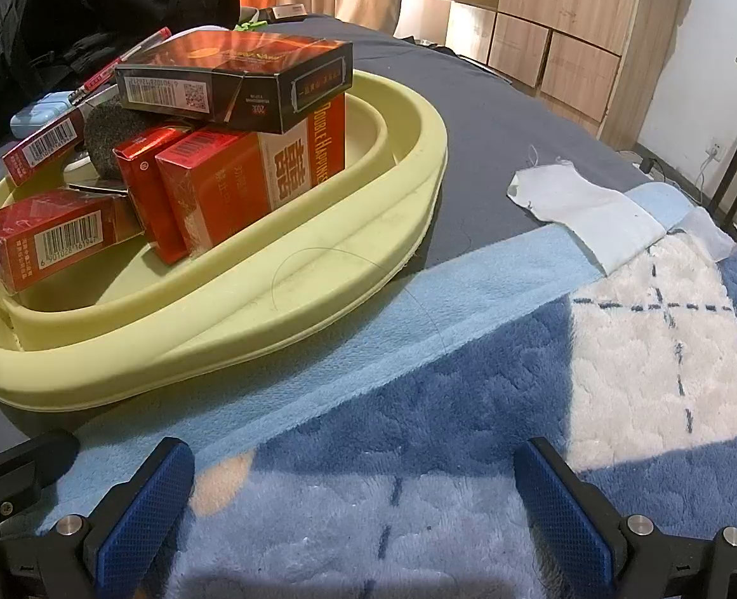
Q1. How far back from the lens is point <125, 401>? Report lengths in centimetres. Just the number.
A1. 11.9

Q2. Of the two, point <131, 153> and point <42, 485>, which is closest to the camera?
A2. point <42, 485>

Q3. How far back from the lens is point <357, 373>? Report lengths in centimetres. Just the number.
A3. 12.9

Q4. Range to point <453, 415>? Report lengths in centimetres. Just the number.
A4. 12.0

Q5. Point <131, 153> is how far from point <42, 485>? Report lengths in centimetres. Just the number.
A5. 12.4

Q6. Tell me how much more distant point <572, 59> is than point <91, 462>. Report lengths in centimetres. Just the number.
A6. 118.1

